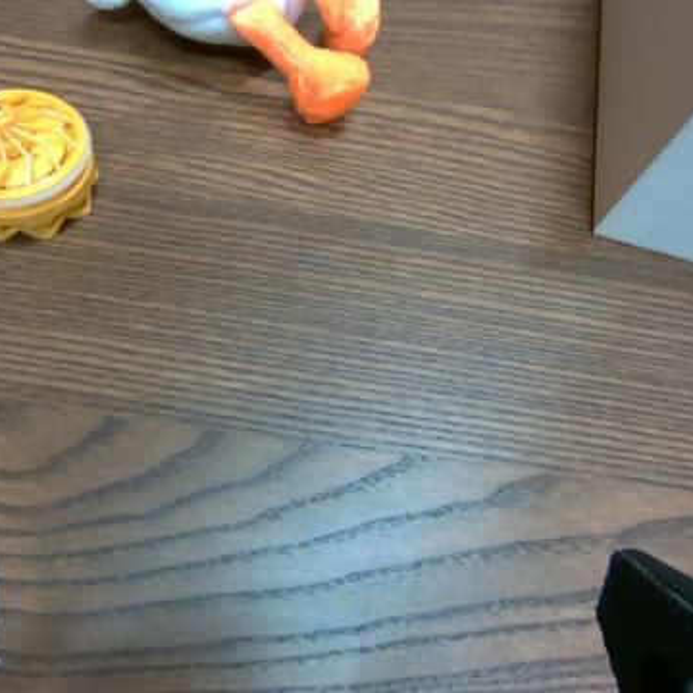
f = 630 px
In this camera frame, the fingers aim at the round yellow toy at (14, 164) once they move up.
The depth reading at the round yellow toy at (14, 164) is 0.202 m.
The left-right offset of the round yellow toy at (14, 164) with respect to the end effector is 0.093 m to the left.
